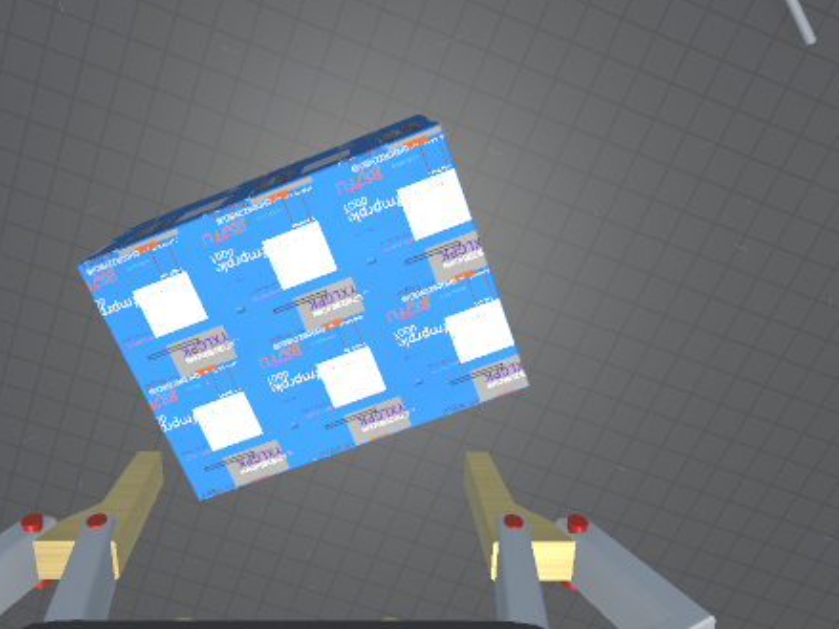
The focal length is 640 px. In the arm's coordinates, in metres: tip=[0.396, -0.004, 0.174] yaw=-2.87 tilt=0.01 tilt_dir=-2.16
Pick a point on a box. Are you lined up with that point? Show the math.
Box: at (308, 308)
Where the gripper would land: (324, 327)
Offset right in the picture ≈ -0.007 m
Offset up in the picture ≈ 0.008 m
Picture right, in the arm's axes = (cos(yaw), sin(yaw)) = (cos(-2.87), sin(-2.87)) = (-0.963, -0.268)
Picture up, in the arm's axes = (-sin(yaw), cos(yaw)) = (0.268, -0.963)
Move = offset right * picture right + offset up * picture up = -0.007 * (-0.963, -0.268) + 0.008 * (0.268, -0.963) = (0.009, -0.006) m
Target = tip + move = (0.396, -0.004) + (0.009, -0.006) = (0.405, -0.010) m
Distance to move = sqrt(0.009^2 + (-0.006)^2) = 0.011 m
Lined up (within 0.02 m)? 0.011 < 0.02, so yes
